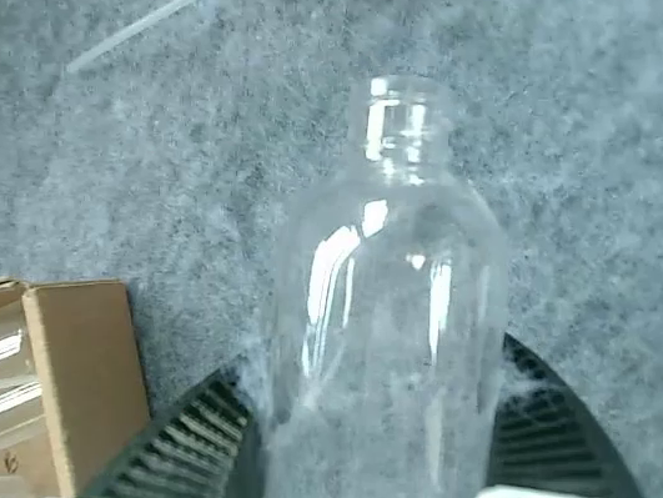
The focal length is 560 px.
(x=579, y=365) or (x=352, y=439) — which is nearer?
(x=352, y=439)

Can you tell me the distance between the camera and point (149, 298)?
19.3 cm

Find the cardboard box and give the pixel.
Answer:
(81, 366)

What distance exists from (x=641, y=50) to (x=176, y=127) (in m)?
0.14

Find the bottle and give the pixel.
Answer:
(387, 342)

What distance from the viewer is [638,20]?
14.7 centimetres

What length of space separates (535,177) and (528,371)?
0.208ft

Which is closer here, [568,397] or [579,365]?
[568,397]

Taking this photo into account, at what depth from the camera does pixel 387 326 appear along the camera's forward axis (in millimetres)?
107

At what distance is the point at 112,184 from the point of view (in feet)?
0.65

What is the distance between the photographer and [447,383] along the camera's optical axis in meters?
0.11

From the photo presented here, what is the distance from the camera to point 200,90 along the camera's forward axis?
186 mm

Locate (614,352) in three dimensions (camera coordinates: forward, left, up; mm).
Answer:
(149, -74, -27)

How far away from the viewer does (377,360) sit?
0.350 feet

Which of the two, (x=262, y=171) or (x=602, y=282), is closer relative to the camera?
(x=602, y=282)

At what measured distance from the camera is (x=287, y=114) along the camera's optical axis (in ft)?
0.58

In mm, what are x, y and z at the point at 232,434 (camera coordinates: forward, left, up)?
(100, 18, -33)

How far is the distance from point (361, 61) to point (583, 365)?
10.6cm

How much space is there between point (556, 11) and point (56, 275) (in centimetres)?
18.3
